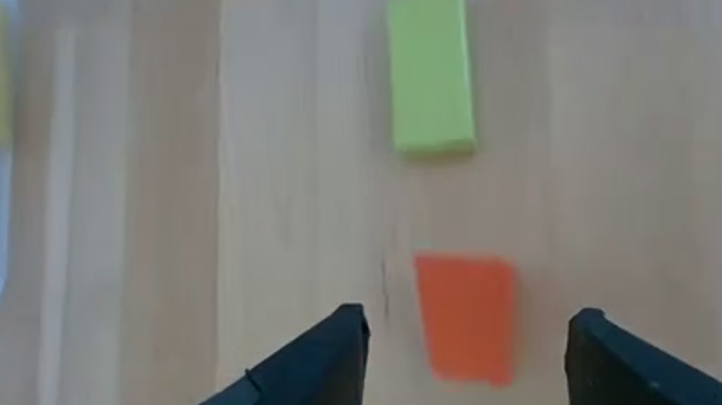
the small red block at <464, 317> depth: 19.3 cm
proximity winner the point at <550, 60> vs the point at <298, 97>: the point at <550, 60>
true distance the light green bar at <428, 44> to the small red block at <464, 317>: 10.2 cm
